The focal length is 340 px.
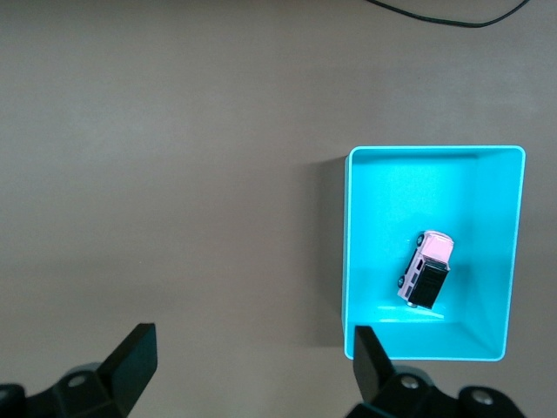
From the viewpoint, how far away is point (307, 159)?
56.1cm

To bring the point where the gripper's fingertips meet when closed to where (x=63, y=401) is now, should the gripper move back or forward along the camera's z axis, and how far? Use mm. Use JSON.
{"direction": "back", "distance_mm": 67}

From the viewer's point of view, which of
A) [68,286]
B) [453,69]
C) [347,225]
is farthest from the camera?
[68,286]

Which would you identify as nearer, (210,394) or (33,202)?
(33,202)

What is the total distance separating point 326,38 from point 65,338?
710 mm

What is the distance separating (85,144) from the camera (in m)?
0.57

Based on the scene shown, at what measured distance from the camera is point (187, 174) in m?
0.57

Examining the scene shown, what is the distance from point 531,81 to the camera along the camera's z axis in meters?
0.53

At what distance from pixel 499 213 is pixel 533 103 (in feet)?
0.64

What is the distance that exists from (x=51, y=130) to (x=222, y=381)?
0.54 metres

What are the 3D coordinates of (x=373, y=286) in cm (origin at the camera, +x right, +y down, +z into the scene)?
(16.3, 13.2, 58.8)

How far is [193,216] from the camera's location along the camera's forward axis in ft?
1.92

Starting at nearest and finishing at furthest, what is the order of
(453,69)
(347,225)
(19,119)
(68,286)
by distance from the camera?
1. (347,225)
2. (453,69)
3. (19,119)
4. (68,286)

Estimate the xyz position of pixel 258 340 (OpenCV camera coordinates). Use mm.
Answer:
(-42, 238, 618)

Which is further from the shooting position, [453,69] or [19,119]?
[19,119]

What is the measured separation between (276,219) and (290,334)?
21.5cm

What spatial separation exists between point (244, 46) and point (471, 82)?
0.37 m

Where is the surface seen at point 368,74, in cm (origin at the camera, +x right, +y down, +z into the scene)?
(14.0, -21.7, 53.6)

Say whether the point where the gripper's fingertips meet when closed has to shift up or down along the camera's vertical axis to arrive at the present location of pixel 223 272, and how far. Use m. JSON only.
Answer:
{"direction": "down", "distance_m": 0.050}

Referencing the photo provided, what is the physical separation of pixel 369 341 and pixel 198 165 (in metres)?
0.49

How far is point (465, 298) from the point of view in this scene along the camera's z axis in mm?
577

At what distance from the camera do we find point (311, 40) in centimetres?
53.0

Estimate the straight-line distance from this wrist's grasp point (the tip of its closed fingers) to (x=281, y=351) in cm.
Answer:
49.8

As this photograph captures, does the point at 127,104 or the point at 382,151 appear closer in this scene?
the point at 382,151

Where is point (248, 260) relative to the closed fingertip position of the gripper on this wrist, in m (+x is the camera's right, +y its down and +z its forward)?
(-0.046, 0.029, 0.429)

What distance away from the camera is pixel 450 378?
0.62 meters

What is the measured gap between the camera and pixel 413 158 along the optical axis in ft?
1.81
